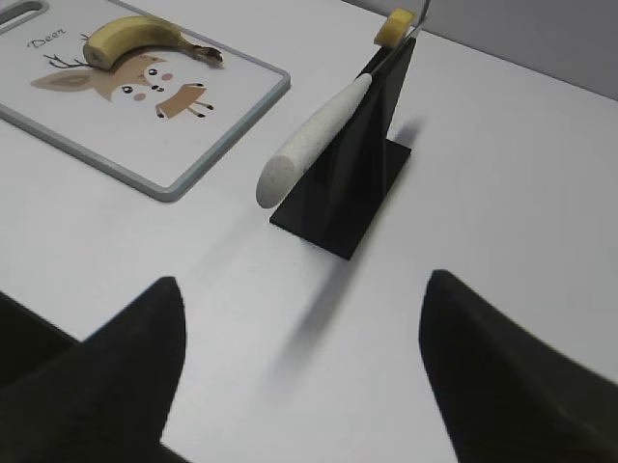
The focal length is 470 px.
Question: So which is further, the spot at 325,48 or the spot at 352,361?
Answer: the spot at 325,48

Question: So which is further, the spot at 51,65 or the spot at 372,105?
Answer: the spot at 51,65

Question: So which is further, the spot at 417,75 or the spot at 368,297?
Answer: the spot at 417,75

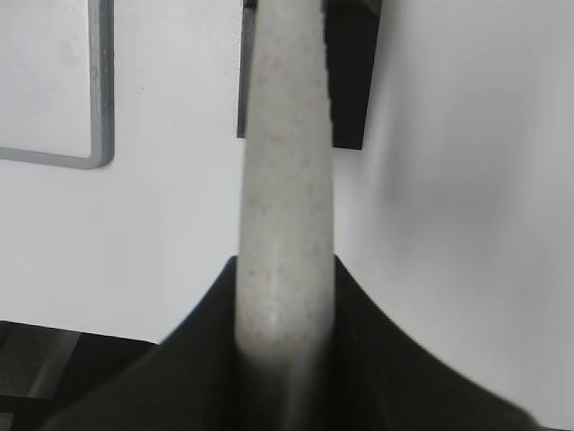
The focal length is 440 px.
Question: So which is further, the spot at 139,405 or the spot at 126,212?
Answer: the spot at 126,212

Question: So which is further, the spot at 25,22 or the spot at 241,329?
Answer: the spot at 25,22

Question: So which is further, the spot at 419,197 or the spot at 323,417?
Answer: the spot at 419,197

